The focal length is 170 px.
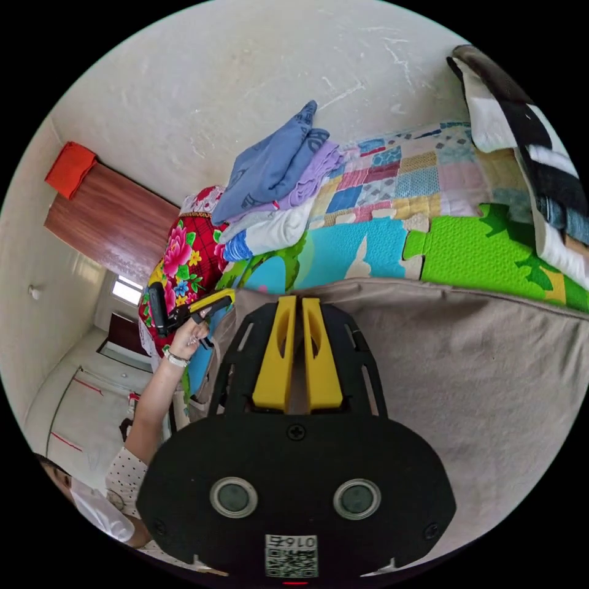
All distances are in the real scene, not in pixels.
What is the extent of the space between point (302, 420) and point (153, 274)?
4.104 feet

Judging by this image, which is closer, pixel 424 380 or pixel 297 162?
pixel 424 380

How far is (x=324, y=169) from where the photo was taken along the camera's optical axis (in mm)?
381

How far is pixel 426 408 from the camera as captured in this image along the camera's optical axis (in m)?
0.115

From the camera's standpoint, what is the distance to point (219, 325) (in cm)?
51.4

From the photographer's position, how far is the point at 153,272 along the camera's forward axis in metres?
0.889

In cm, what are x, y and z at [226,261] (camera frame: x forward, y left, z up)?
(78.2, 34.0, 18.5)

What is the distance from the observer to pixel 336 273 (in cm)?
29.7

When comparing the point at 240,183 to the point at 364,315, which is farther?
the point at 240,183

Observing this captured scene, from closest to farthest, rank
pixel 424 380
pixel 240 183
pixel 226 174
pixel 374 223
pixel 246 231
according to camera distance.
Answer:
pixel 424 380 → pixel 374 223 → pixel 240 183 → pixel 246 231 → pixel 226 174

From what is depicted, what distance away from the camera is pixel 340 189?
0.399m

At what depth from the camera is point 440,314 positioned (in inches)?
5.55

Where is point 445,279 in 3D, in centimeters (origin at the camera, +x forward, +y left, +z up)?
(16.0, -17.9, 2.5)

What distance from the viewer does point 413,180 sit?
24.0 cm

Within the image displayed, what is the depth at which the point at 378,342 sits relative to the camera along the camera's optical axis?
0.180m

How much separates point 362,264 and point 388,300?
0.097m

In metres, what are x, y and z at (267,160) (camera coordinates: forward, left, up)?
(0.316, 0.067, 0.320)

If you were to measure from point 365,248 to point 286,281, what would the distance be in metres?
0.194

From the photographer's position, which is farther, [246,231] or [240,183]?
[246,231]

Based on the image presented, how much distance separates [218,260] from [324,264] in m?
0.612

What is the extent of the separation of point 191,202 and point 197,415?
1071 mm

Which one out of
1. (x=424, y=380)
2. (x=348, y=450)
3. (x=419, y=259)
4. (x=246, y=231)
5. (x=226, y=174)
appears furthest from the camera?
(x=226, y=174)

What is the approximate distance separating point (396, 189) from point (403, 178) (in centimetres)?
4.0
